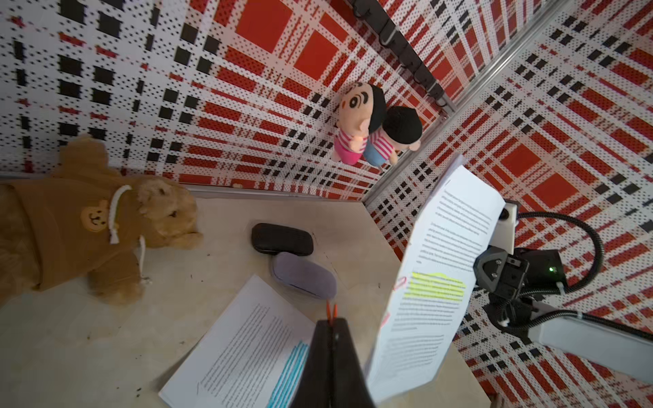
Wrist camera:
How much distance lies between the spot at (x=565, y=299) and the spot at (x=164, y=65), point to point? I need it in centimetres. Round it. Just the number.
103

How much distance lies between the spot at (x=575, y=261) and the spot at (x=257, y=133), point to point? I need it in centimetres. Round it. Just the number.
88

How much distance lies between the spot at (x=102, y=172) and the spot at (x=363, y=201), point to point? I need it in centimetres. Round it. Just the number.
86

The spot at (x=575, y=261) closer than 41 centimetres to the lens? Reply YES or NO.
NO

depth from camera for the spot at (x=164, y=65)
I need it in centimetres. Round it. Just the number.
34

